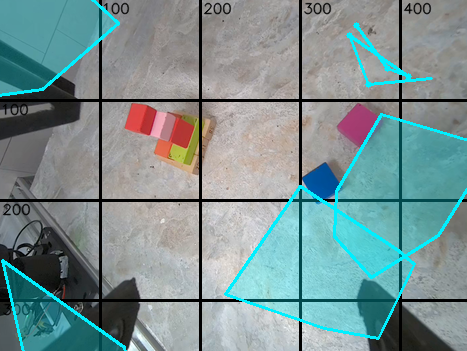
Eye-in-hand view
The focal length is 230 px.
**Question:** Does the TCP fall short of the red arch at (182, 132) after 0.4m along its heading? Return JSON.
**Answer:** {"result": false}

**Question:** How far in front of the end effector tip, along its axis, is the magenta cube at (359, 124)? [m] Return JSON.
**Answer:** {"result_m": 0.154}

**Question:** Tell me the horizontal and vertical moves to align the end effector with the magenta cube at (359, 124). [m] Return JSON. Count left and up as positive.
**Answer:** {"left_m": -0.115, "up_m": 0.020}

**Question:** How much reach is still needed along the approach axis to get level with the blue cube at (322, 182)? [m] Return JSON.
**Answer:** {"result_m": 0.135}

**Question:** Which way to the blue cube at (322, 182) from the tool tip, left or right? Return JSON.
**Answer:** {"result": "right"}

